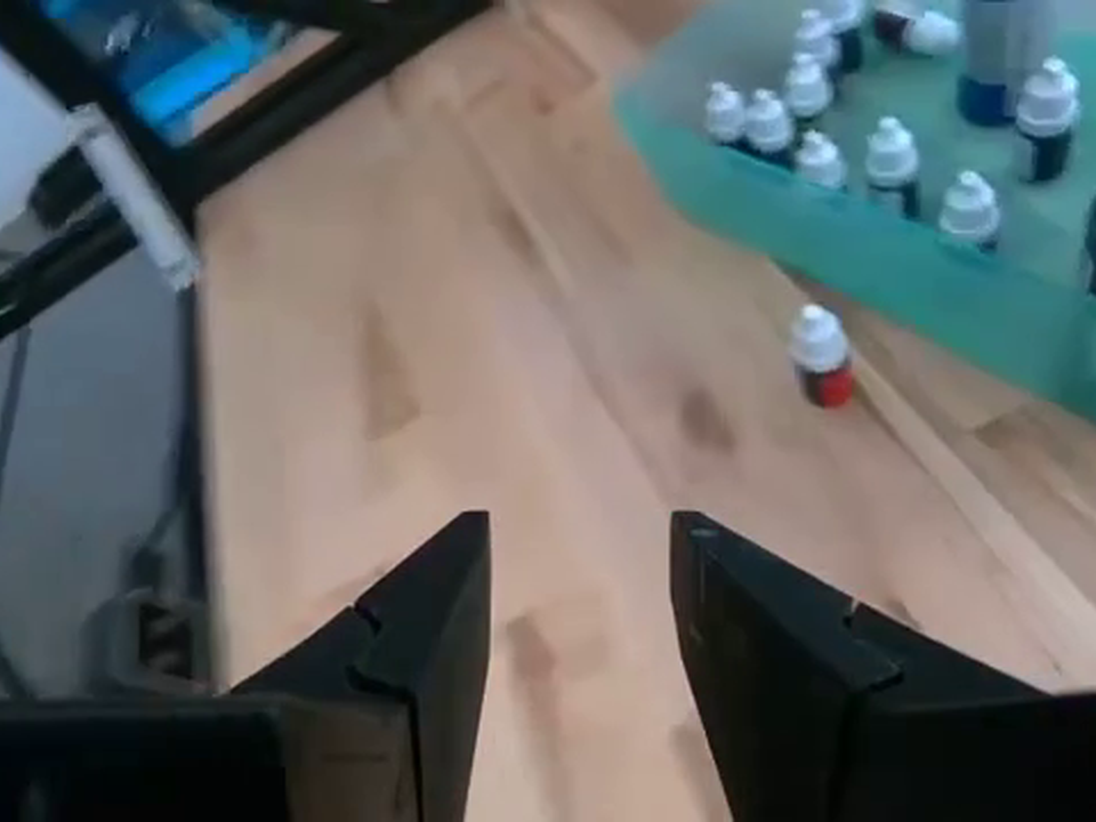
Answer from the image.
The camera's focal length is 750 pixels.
- Determine the length of the small bottle located at (1049, 92).
- about 0.047 m
- Estimate the camera's range to the white cap located at (969, 206).
- about 0.260 m
- Roughly how far is the small bottle located at (1049, 92) from the white cap located at (969, 206) in the actual scene?
- about 0.057 m
